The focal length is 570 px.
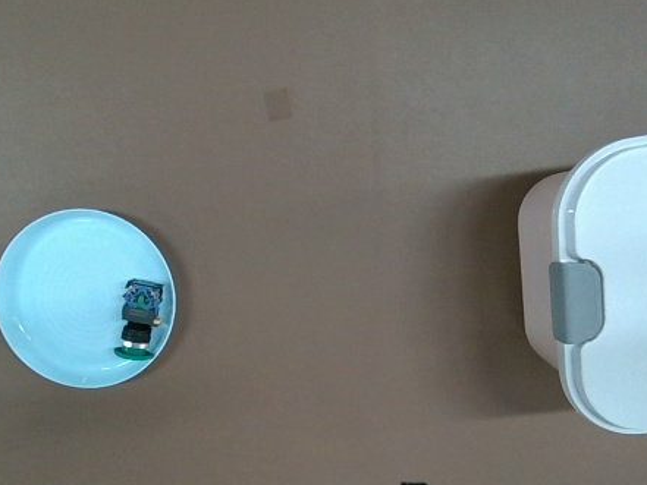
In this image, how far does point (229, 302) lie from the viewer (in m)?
0.582

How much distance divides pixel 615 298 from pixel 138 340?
42.1 cm

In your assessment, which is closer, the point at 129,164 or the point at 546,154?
the point at 129,164

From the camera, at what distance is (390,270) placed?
59.5 centimetres

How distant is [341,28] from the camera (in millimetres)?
572

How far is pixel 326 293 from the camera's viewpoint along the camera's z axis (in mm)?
590

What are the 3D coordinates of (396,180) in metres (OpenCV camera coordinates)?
(0.072, -0.061, 0.588)

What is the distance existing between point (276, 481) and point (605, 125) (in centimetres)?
50.2

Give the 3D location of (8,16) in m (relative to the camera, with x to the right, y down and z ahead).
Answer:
(-0.308, -0.221, 0.540)

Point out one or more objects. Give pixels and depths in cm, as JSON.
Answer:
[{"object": "blue plate", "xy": [46, 298], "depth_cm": 56.0}]

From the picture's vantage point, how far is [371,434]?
0.606 m

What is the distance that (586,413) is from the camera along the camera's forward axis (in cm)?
46.9

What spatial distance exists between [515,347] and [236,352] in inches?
11.57

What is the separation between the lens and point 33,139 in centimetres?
55.1

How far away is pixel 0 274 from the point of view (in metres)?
0.541

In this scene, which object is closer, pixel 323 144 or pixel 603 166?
pixel 603 166

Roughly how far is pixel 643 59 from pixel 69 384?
2.172 feet
